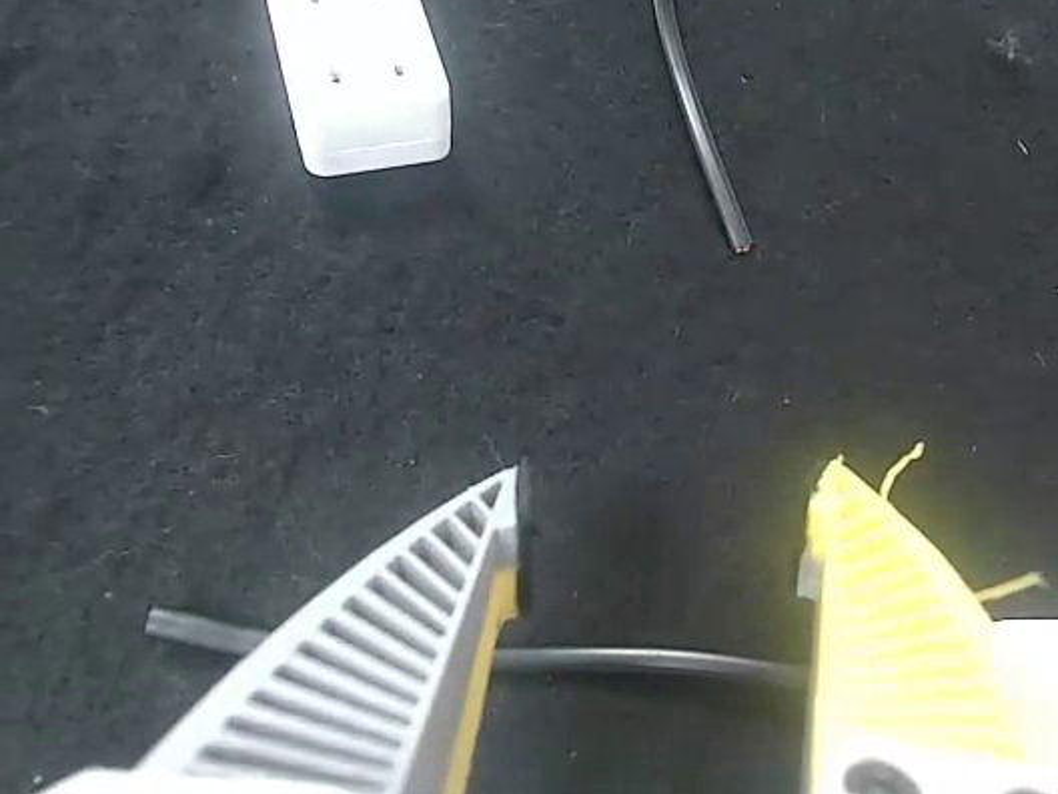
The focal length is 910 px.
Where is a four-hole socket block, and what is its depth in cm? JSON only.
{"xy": [355, 55], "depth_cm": 17.7}
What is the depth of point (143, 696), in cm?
14.5
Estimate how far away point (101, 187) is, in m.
0.180
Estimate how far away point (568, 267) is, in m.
0.193
